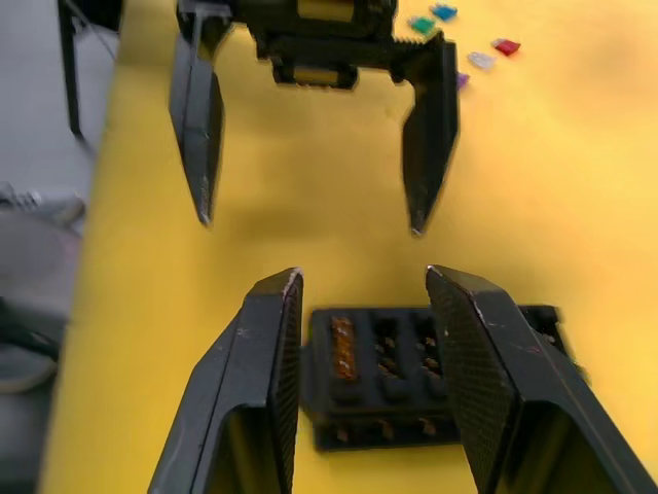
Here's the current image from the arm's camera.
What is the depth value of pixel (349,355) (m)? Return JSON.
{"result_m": 0.129}
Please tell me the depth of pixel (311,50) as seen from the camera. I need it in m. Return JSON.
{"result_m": 0.162}
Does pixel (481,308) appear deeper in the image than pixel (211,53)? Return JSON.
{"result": false}
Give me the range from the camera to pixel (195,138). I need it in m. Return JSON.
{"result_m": 0.132}
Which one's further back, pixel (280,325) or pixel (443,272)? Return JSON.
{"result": "pixel (443,272)"}
